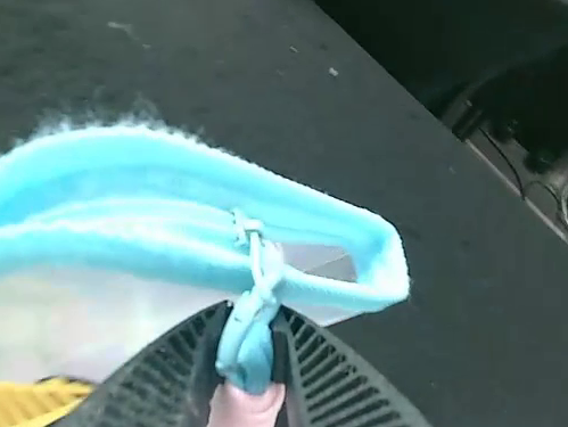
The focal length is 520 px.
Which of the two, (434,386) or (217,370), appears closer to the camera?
(217,370)

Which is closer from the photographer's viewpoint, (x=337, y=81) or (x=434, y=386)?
(x=434, y=386)

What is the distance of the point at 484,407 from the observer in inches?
13.41

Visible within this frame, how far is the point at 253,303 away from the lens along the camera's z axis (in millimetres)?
129

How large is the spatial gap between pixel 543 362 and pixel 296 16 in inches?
14.02

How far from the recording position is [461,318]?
0.37m

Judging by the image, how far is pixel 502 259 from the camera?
0.41 metres

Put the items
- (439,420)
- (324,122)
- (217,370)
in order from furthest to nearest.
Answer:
(324,122), (439,420), (217,370)

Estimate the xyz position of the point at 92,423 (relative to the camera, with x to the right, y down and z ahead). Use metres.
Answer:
(-0.033, 0.036, 0.089)

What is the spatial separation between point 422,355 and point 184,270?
0.25 m

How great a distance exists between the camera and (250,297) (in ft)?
0.43

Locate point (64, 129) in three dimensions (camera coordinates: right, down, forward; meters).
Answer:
(-0.148, -0.057, 0.350)

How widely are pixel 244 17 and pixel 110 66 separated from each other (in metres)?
0.13

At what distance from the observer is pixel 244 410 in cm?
13.1

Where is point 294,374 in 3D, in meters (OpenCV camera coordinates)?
(0.002, 0.033, 0.105)

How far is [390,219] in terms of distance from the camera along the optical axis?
0.40m

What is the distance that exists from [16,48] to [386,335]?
329 millimetres

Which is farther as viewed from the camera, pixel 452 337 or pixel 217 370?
pixel 452 337

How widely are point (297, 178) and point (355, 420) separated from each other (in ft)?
1.00

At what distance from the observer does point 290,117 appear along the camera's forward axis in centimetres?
41.8

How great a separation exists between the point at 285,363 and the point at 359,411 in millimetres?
28

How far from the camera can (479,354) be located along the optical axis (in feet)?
1.18

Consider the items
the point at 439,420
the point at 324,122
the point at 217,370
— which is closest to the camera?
the point at 217,370
